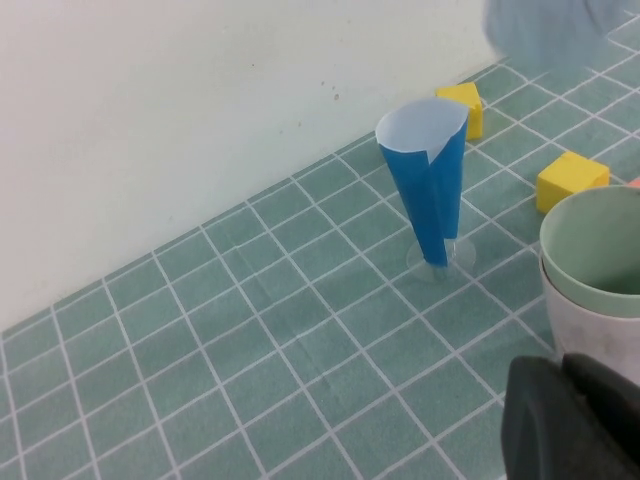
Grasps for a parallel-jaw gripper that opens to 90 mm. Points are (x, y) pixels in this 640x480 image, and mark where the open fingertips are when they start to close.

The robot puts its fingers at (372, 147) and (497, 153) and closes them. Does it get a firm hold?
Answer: Yes

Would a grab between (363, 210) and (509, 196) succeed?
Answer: No

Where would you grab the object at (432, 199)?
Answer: [[367, 170], [491, 147]]

